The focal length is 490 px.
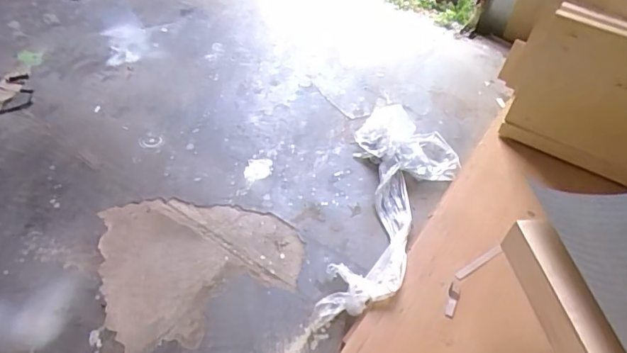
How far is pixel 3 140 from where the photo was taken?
6.240 feet

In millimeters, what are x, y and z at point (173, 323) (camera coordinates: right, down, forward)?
(-432, 454, 1509)

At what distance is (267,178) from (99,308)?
31.00 inches

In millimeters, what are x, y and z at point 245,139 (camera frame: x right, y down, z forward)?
(-300, -165, 2164)

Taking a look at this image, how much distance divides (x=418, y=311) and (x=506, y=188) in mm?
728

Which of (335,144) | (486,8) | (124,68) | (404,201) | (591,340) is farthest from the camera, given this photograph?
(486,8)

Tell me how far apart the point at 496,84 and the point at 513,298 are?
1.244 m

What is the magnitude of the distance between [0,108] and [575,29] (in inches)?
87.88

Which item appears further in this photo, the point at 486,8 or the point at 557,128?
the point at 486,8

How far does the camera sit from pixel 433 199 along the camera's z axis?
1977mm

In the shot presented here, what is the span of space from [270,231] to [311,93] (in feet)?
2.836

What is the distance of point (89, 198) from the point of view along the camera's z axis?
70.72 inches

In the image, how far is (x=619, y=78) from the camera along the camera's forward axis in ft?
5.795

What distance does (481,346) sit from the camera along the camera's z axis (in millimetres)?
1522

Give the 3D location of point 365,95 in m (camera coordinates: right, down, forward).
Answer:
(0.270, -0.421, 2.532)

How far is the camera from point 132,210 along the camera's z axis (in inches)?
68.99

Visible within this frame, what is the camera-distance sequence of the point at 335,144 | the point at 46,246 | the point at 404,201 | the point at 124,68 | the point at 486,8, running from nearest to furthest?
the point at 46,246 < the point at 404,201 < the point at 335,144 < the point at 124,68 < the point at 486,8

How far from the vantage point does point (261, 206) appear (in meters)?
1.904

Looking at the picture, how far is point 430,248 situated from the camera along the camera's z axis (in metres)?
1.789

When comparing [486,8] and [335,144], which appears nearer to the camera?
[335,144]

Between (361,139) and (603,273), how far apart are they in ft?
3.661

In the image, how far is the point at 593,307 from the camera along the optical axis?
1263 mm

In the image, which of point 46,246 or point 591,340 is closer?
point 591,340
